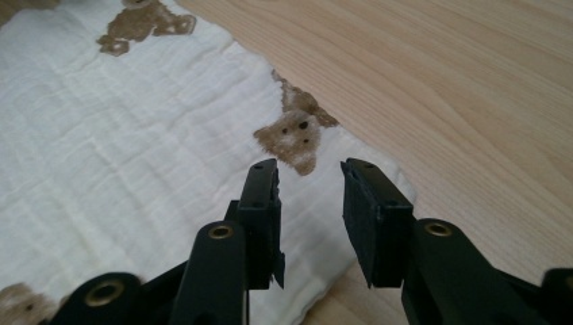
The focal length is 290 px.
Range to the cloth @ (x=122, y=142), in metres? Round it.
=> 0.16
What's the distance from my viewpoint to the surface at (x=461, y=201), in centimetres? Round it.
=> 14
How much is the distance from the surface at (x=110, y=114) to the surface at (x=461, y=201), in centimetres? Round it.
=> 20
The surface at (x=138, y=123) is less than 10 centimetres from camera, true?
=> no
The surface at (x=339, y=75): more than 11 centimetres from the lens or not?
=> yes
